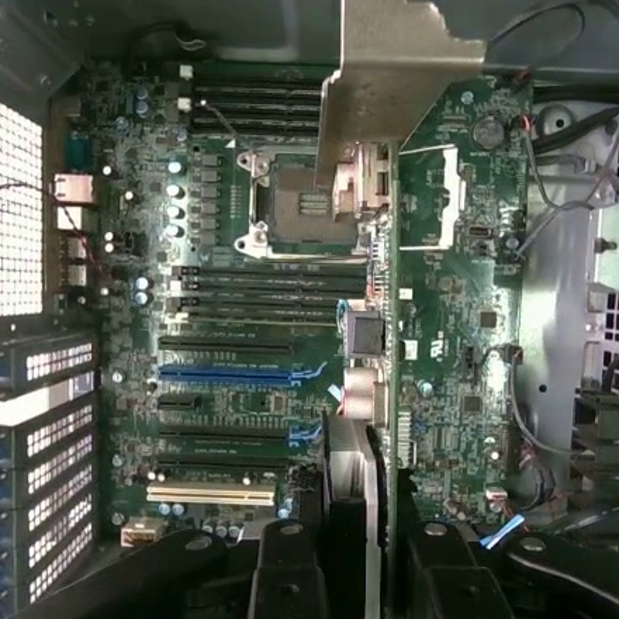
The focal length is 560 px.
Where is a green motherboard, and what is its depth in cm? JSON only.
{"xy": [224, 349], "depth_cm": 36.9}
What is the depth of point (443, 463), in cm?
38.3
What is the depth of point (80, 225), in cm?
34.5
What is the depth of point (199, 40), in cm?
34.0
